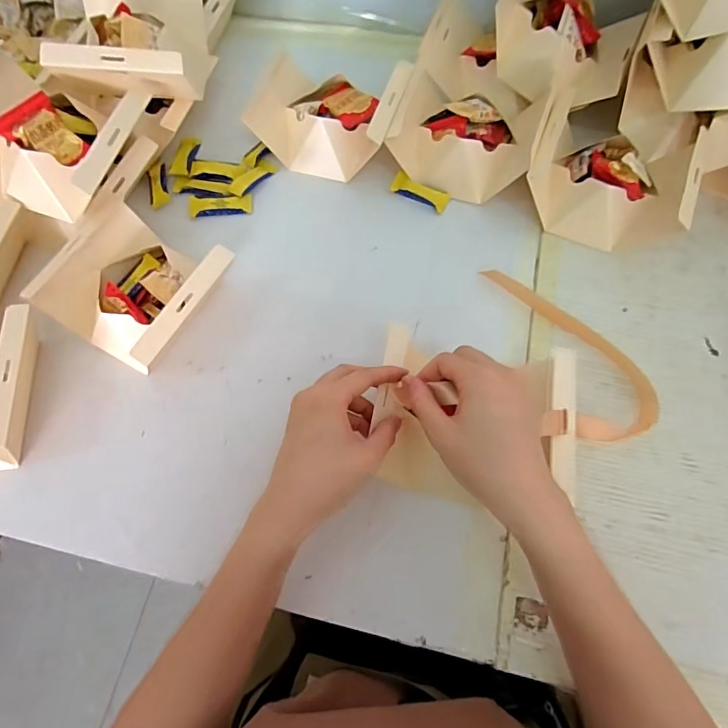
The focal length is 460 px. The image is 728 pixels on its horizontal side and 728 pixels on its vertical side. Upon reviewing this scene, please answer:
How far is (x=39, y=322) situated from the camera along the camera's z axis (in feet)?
1.483

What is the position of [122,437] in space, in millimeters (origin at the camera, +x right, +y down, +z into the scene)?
(-222, 68, 423)

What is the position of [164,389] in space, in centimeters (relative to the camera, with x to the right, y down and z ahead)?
(-19.1, 2.5, 43.9)

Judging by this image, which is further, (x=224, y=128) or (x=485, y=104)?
(x=224, y=128)

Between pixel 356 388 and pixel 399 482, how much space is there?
0.107 metres

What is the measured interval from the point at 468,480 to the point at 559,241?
313 mm

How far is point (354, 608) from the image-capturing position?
36.8 centimetres

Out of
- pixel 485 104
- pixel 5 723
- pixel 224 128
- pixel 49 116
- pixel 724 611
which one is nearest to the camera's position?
pixel 724 611

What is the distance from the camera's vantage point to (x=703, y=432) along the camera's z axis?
418 millimetres

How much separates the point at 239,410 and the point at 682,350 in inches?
16.87

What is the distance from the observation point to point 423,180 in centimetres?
51.1

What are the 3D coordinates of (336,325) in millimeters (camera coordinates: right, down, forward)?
(-27, -39, 463)

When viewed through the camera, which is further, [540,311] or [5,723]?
[5,723]

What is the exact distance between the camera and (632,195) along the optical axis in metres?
0.453

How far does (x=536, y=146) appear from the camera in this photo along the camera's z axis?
17.66 inches

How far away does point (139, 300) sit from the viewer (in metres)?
0.447

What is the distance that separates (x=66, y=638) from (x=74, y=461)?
34.05 inches

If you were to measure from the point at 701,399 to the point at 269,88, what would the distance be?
0.547 m

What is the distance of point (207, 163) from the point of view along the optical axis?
528mm

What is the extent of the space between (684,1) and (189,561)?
0.662m

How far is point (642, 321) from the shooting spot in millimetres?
454

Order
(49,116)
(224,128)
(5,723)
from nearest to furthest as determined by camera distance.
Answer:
(49,116) < (224,128) < (5,723)
